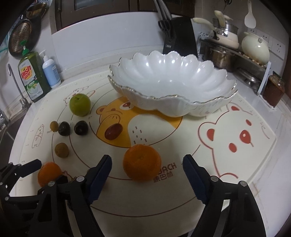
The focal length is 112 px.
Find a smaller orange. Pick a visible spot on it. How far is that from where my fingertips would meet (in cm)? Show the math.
Where the fingertips would meet: at (148, 156), depth ≈ 12.9 cm
Smaller orange: at (142, 162), depth ≈ 11.5 cm
Forward = object depth - fingertip depth = 11.5 - 12.9 = -1.4 cm
Right of the fingertips ≈ -0.6 cm
Down from the fingertips ≈ 0.3 cm
Straight-line distance = sqrt(forward^2 + right^2 + down^2) = sqrt((-1.4)^2 + (-0.6)^2 + 0.3^2) = 1.6 cm
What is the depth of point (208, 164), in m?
0.14
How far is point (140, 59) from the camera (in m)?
0.30
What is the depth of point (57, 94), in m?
0.30
